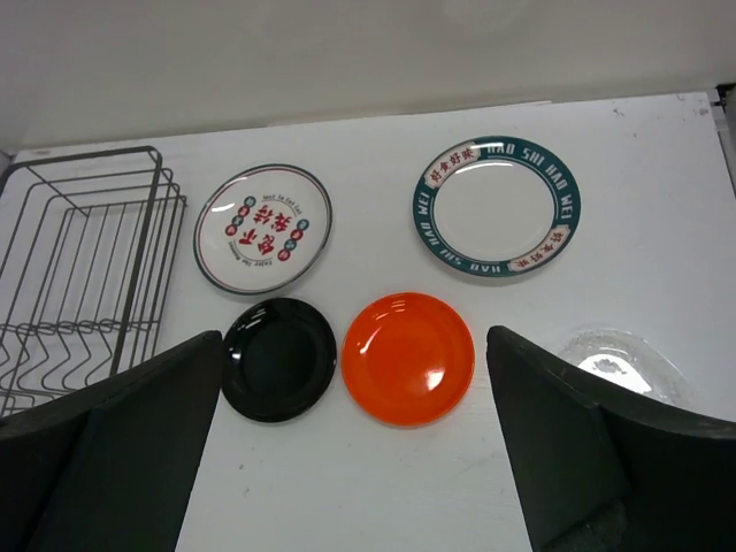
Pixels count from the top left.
- Measured only along the gripper's pointing direction, how far away from the fingertips is the black plate at pixel (280, 345)?
- 21.4cm
- whats the distance to the orange plate at pixel (407, 347) from the gripper fingers
- 38.4cm
- What's the left-right separation from the fingertips to the black plate at pixel (280, 345)?
- left: 10.4cm
